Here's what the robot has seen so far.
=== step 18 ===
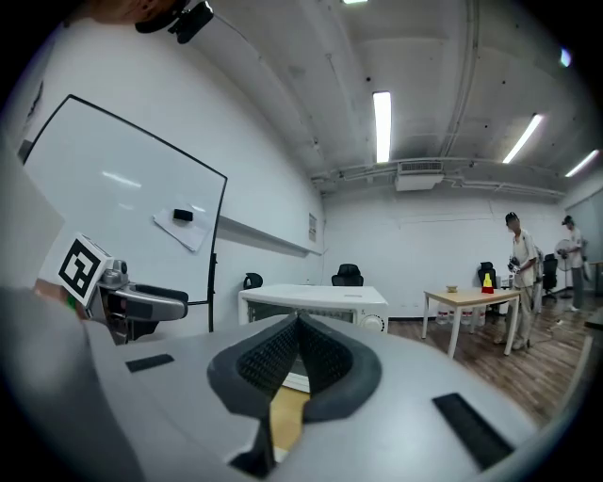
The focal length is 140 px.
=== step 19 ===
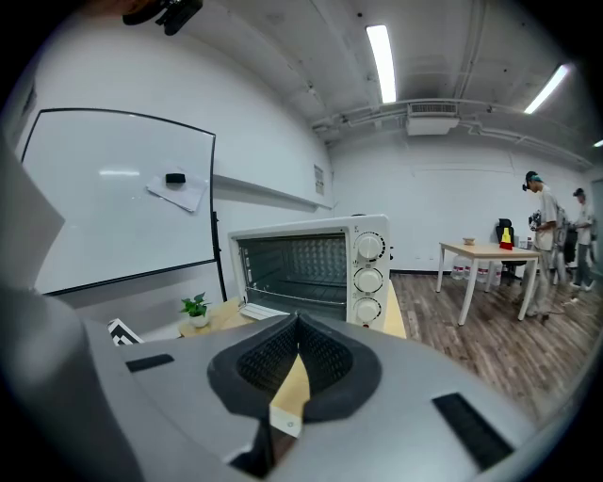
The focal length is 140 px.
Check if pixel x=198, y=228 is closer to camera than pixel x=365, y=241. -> no
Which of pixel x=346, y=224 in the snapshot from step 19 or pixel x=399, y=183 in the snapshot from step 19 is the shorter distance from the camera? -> pixel x=346, y=224 in the snapshot from step 19
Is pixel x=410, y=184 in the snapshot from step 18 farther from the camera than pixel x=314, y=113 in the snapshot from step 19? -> yes
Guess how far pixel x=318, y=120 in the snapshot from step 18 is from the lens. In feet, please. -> 5.8 ft
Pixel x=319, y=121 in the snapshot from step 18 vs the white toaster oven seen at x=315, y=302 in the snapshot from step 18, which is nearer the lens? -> the white toaster oven seen at x=315, y=302 in the snapshot from step 18
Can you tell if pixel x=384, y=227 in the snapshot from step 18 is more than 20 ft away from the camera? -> no
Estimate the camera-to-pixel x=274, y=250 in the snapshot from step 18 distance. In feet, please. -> 6.3 ft
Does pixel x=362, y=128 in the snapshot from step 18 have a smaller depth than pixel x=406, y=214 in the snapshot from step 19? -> yes
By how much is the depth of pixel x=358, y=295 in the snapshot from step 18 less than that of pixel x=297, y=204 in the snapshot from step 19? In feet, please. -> 5.9 ft
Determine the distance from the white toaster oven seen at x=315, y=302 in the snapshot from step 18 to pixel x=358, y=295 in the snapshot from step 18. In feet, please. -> 0.4 ft
